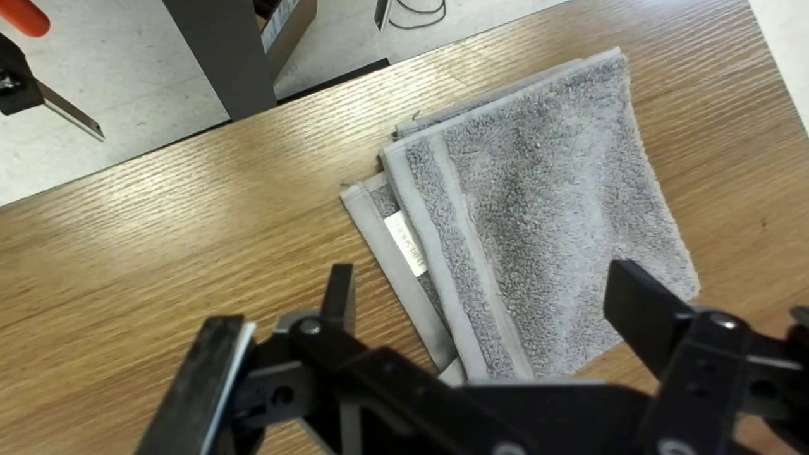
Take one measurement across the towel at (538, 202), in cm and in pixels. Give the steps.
Actual size ≈ 16.6 cm
Edge pixels: (498, 97), (598, 355)
Size in pixels = √((598 - 498)² + (355 - 97)²) = 277 px
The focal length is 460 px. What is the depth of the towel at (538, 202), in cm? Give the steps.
Distance = focal length × actual size / size in pixels = 460 × 16.6 / 277 = 27.6 cm
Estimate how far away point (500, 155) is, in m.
0.273
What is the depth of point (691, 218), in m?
0.315
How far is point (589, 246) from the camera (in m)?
0.273
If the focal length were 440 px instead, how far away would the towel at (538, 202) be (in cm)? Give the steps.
Distance = focal length × actual size / size in pixels = 440 × 16.6 / 277 = 26.4 cm
